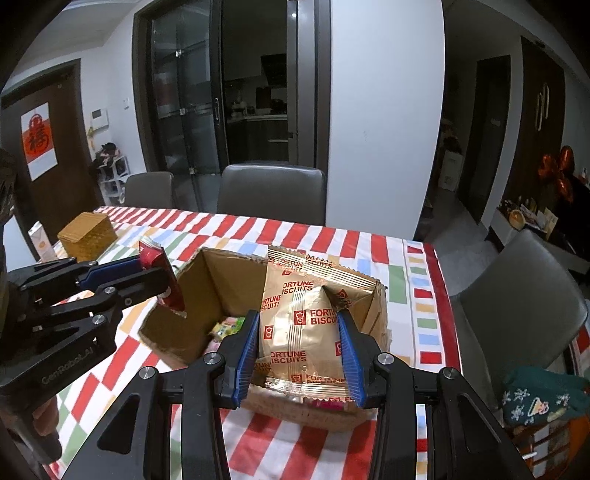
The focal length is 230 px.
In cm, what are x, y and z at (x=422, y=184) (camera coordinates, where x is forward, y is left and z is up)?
(112.5, -71.7, 40.3)

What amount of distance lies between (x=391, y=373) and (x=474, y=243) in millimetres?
2444

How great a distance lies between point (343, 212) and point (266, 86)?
2862mm

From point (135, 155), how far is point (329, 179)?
67.73 inches

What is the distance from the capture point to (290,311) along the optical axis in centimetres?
10.7

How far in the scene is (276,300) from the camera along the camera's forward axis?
11.3 centimetres

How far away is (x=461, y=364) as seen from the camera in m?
0.279

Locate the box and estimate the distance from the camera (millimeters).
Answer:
(218, 280), 313 millimeters

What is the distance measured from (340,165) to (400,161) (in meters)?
0.346

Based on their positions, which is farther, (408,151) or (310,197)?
(408,151)

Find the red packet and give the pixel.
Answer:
[174, 298]

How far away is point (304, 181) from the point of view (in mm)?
678

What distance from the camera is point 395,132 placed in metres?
1.001

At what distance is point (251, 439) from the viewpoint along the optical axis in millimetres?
220

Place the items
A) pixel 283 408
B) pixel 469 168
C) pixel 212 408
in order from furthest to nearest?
pixel 469 168 → pixel 283 408 → pixel 212 408

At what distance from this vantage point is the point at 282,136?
9.867 feet

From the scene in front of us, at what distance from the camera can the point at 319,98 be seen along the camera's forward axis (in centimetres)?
99.8

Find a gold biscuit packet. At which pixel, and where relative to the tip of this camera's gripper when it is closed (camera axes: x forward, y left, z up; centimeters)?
(298, 325), offset (-2.7, 0.1, 0.4)

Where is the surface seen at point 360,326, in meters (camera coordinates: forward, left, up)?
(0.284, -0.083, -0.095)

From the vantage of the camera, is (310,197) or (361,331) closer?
(361,331)
